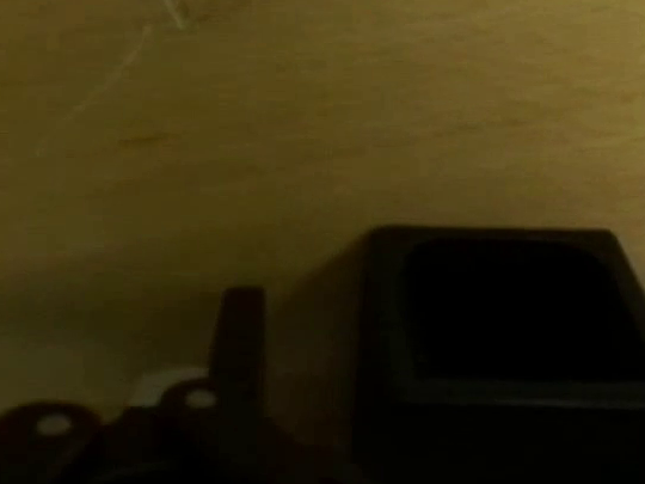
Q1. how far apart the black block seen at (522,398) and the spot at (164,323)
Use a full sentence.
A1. The 3D distance between the black block seen at (522,398) and the spot at (164,323) comes to 0.073 m.

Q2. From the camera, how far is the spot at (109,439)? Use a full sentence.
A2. From the lens, the spot at (109,439) is about 0.117 m away.

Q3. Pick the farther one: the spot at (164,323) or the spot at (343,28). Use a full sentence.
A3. Checking the spot at (164,323) against the spot at (343,28), the farther from the camera turns out to be the spot at (164,323).

